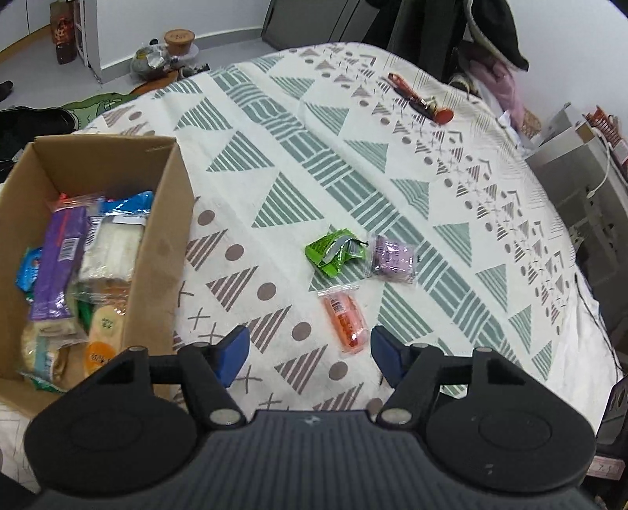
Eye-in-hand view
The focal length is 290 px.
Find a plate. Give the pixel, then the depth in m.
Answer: I don't see any plate in this image.
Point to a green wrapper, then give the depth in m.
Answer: (334, 253), 0.27 m
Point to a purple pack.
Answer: (391, 259)
